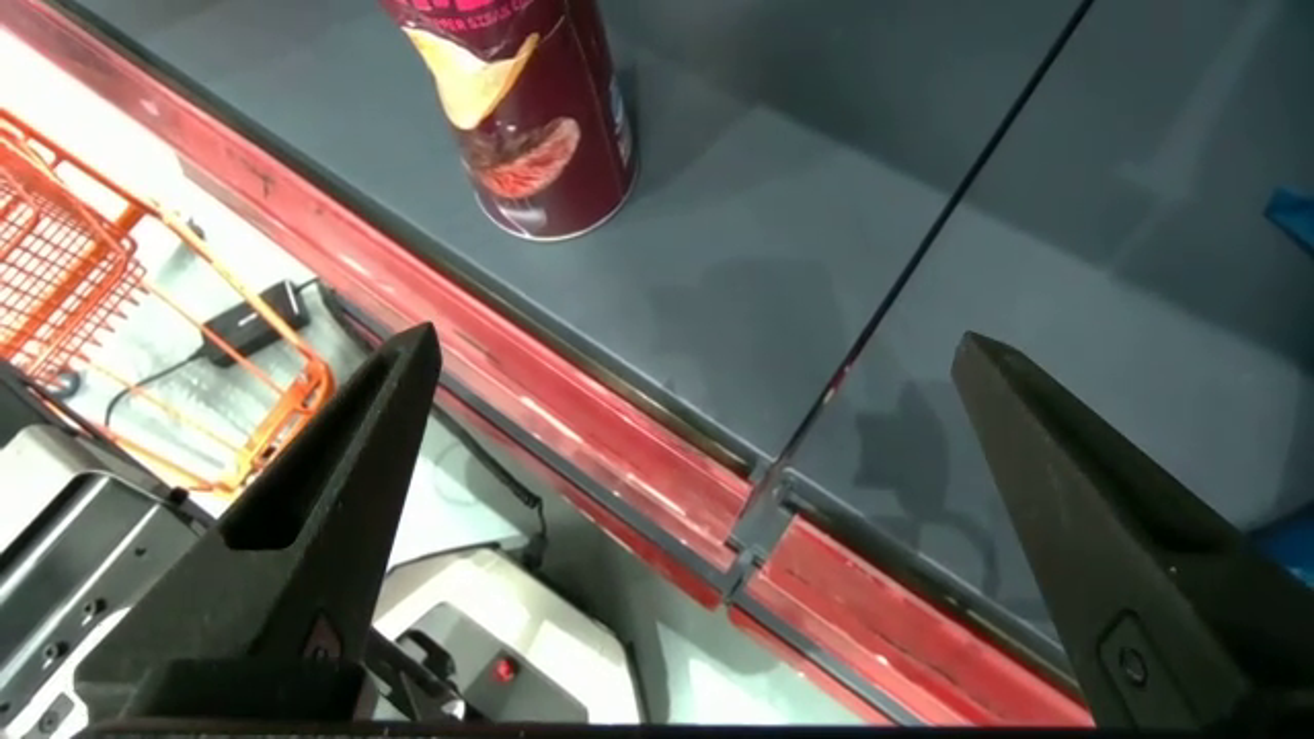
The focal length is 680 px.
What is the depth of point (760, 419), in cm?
24.4
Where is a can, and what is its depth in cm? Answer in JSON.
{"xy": [514, 52], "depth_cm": 18.0}
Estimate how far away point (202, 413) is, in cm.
142.7
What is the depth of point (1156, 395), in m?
0.235
